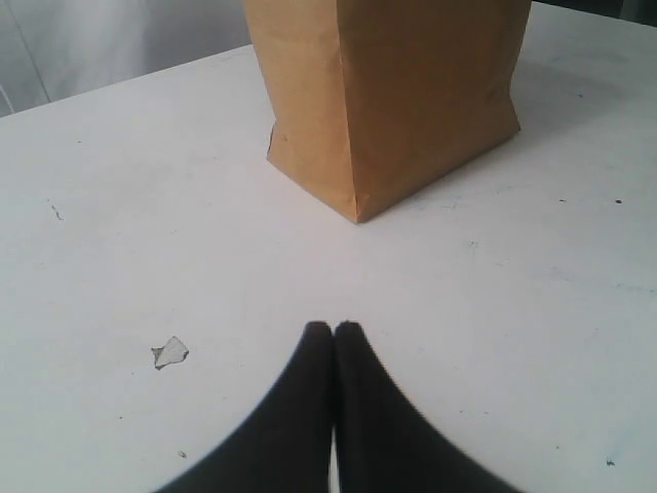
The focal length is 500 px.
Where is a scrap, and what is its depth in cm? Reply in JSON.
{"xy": [168, 352], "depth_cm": 31.3}
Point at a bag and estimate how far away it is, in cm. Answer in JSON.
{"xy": [401, 92], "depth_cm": 36.2}
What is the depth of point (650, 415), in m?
0.259
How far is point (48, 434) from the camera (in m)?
0.274
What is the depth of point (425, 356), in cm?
29.7
